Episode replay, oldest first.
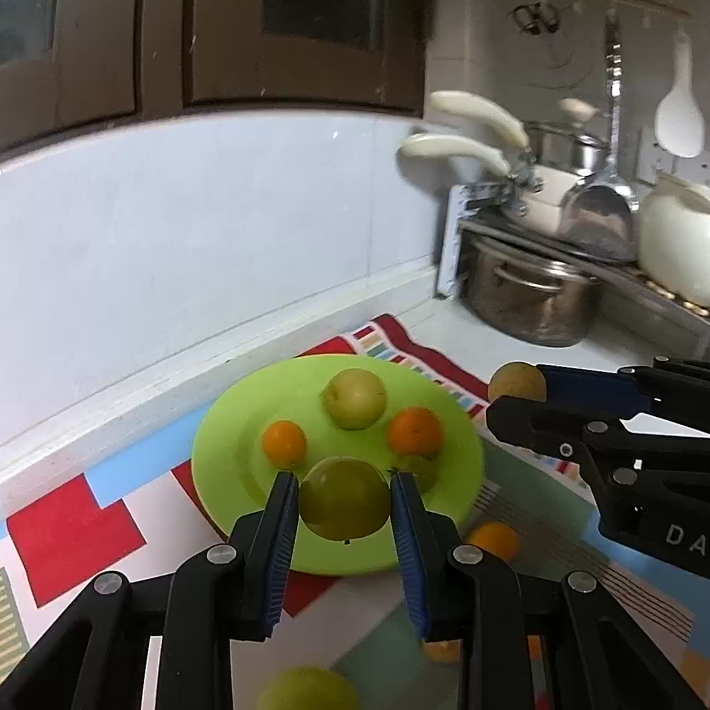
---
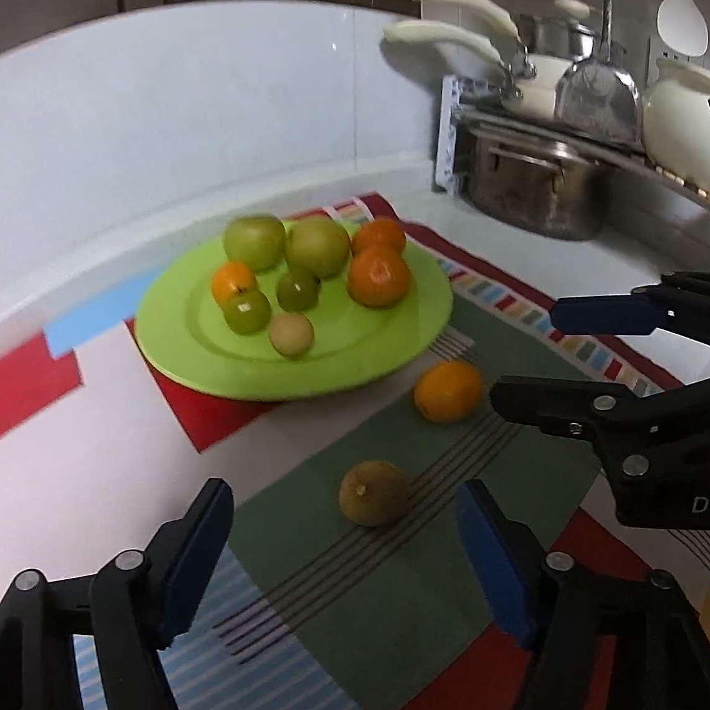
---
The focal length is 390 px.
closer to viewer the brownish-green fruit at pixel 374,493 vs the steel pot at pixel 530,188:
brownish-green fruit
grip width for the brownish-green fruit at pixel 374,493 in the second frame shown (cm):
2.9
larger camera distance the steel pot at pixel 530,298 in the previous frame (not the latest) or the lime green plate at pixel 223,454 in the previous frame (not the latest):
steel pot
